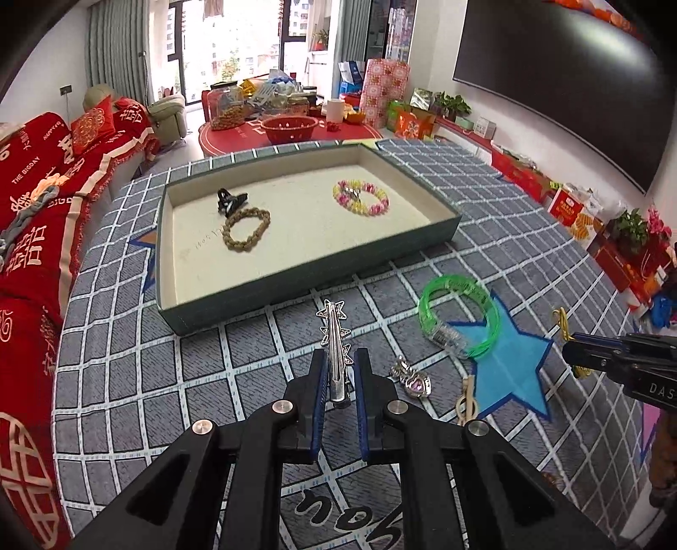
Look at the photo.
range to the silver heart clip at (413, 377) - 0.165 metres
the beige clip at (466, 398) depth (from camera) - 0.156 metres
the green tray at (305, 275) distance from lens - 0.193 metres
the spot at (437, 433) depth estimate - 0.061 metres
the silver star hair clip at (335, 339) or the cluttered red table at (236, 137) farther away - The cluttered red table
range offset the spot at (339, 421) behind the spot at (511, 465) - 0.104 metres
range to the spot at (484, 163) - 0.474 metres
depth of the spot at (462, 225) - 0.296 metres
